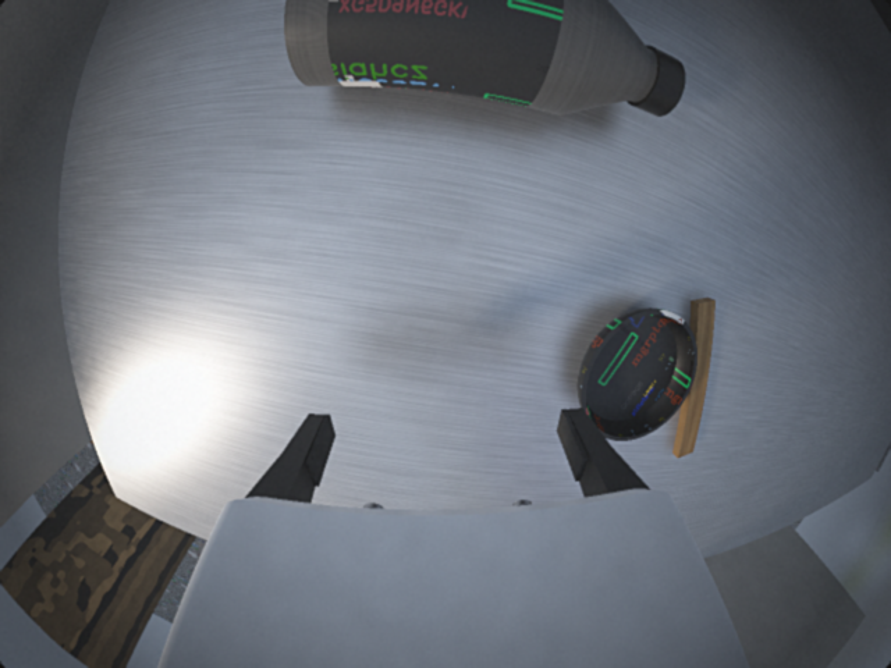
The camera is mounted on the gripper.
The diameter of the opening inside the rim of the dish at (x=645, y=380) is 0.069 metres.
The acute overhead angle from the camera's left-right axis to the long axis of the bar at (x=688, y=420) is 80°.
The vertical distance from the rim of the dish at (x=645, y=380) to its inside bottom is 0.013 metres.
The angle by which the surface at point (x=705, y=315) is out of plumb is 88°.
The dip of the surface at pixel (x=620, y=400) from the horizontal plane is 0°.
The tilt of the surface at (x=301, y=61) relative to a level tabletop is 66°.
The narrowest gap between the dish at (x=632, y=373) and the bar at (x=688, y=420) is 0.008 metres.
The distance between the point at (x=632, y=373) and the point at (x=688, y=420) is 0.064 metres.
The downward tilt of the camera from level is 72°.
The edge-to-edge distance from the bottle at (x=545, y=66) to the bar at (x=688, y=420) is 0.101 metres.
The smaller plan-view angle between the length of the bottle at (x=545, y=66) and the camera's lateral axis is 8°.
